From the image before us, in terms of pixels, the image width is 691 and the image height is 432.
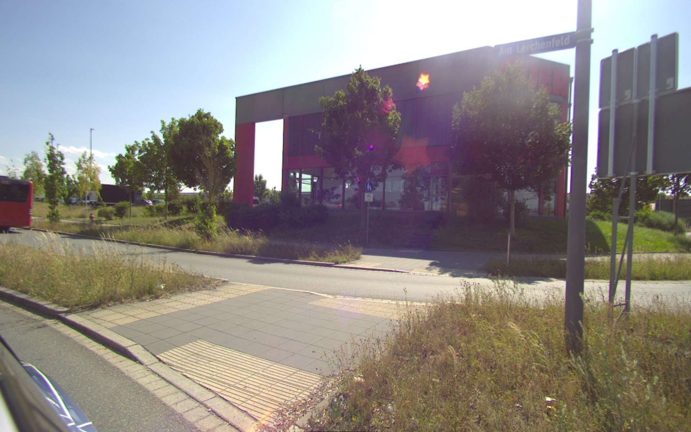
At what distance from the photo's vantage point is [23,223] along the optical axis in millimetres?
19195

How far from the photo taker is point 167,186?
1131 inches

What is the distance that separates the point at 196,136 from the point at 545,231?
22.5m

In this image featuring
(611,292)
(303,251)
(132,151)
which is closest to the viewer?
(611,292)

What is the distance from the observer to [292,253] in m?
12.8

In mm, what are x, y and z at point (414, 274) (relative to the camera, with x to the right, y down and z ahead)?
(2143, 1665, 10362)

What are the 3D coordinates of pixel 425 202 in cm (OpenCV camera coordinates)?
(629, -90, 2643)

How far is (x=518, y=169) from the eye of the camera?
15212mm

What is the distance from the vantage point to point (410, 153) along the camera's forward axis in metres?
25.8

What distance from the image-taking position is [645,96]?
420 centimetres

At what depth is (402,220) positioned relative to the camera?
22857 mm

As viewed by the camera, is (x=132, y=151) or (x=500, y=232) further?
(x=132, y=151)

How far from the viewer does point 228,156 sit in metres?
25.5

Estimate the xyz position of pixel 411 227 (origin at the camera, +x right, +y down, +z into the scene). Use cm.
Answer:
(416, 72, 2098)

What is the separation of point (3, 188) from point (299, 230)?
15.4 meters

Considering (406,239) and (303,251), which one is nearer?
(303,251)

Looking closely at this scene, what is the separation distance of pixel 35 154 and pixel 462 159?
51.0 m

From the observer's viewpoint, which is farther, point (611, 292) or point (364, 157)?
point (364, 157)

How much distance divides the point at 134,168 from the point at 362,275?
2484 cm

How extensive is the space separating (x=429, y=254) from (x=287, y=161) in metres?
20.1

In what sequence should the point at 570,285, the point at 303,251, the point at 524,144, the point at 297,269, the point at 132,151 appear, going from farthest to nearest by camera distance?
the point at 132,151 → the point at 524,144 → the point at 303,251 → the point at 297,269 → the point at 570,285

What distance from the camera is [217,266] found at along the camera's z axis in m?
10.8

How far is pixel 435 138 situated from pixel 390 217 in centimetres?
626
